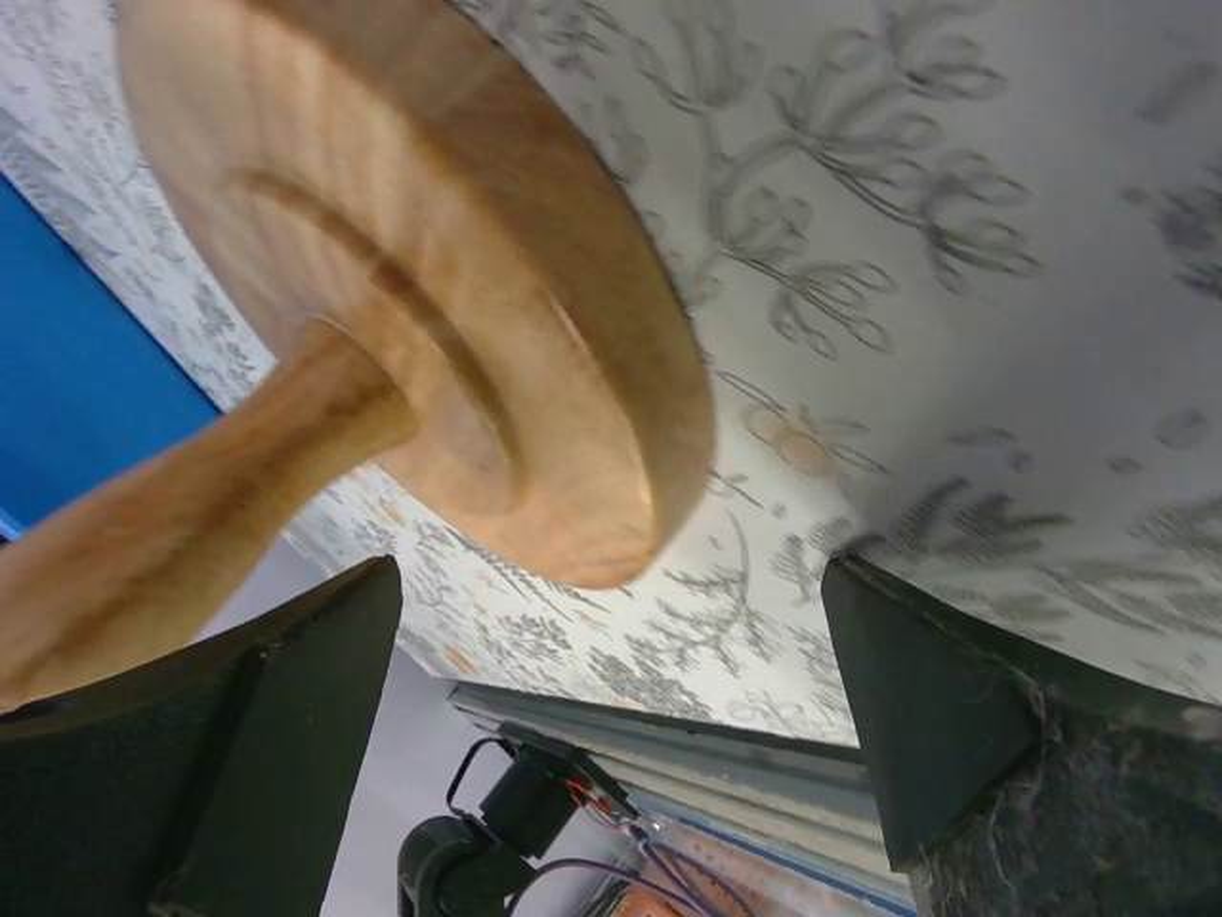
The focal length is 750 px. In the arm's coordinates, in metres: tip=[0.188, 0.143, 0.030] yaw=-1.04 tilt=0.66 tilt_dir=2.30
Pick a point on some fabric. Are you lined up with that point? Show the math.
Fabric: pixel (930, 214)
Spot straight below the gripper: (630, 541)
Offset right in the image ≈ 0.027 m
Offset up in the image ≈ 0.079 m
Image right, in the arm's axes = (cos(yaw), sin(yaw)) = (cos(-1.04), sin(-1.04)) = (0.506, -0.862)
Image up, in the arm's axes = (-sin(yaw), cos(yaw)) = (0.862, 0.506)
Move = offset right * image right + offset up * image up = 0.027 * (0.506, -0.862) + 0.079 * (0.862, 0.506) = (0.082, 0.017) m
New position = tip + move = (0.188, 0.143) + (0.082, 0.017) = (0.270, 0.160) m
Distance to move = sqrt(0.082^2 + 0.017^2) = 0.084 m
Lined up (within 0.02 m)? 0.084 >= 0.02, so no
